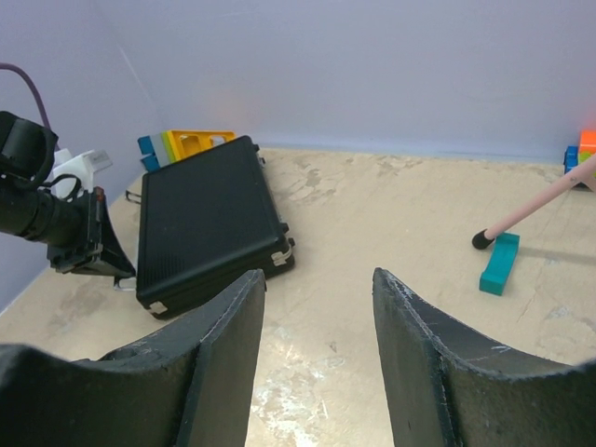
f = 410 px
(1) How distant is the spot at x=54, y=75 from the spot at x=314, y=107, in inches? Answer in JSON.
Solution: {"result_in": 18.7}
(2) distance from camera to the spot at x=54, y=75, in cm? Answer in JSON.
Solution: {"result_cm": 75.4}
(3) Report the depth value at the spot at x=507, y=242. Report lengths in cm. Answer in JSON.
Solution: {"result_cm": 46.4}
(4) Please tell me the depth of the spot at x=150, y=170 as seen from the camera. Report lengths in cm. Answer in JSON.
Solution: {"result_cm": 76.3}
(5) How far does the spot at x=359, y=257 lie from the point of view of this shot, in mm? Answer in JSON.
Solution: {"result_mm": 541}
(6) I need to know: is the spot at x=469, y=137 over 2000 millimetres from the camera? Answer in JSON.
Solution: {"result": false}
